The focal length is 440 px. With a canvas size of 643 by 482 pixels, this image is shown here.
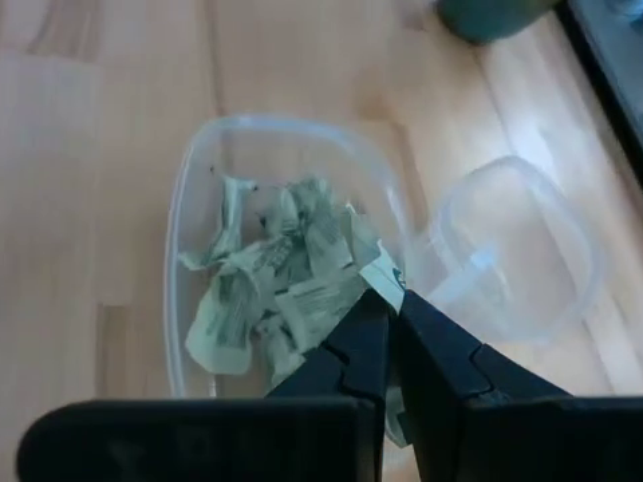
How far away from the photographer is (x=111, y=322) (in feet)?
0.601

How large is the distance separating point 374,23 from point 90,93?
202 millimetres

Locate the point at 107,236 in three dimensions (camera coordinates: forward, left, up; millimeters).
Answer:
(197, 92, 2)

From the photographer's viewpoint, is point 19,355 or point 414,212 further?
point 414,212

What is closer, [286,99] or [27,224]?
[27,224]

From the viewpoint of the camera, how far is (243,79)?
0.257m

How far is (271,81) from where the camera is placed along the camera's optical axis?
26.4 centimetres

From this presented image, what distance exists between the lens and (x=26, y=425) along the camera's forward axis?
6.34 inches

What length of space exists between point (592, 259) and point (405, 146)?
159mm

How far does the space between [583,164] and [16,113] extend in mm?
374

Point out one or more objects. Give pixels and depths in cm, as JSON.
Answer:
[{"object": "bin", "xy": [283, 268], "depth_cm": 19.3}]

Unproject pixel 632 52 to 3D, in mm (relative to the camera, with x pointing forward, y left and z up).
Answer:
(2407, -1839, 1113)

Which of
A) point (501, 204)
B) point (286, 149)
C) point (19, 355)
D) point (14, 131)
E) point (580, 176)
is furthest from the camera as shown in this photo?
point (580, 176)

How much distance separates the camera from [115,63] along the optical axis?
234 millimetres

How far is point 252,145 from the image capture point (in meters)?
0.240

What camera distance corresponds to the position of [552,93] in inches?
14.46

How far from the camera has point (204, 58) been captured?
25.5 cm

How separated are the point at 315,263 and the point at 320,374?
12.2 centimetres
